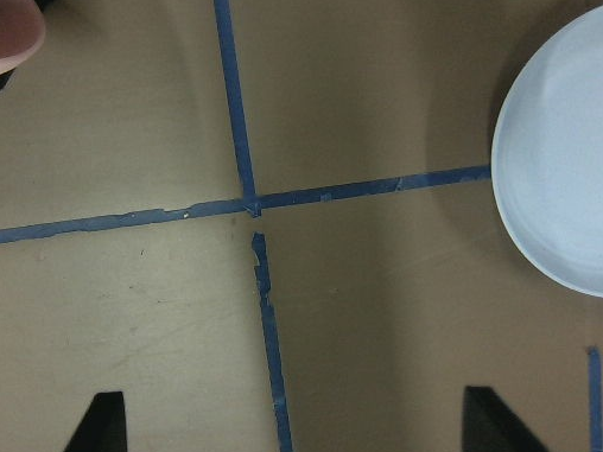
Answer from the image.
The sideways correction needed to align the end effector with the plate at [558, 137] is 20.3 centimeters to the right.
Along the gripper's pointing direction, the plate at [558, 137] lies ahead of the fingertips by 23.4 centimeters.
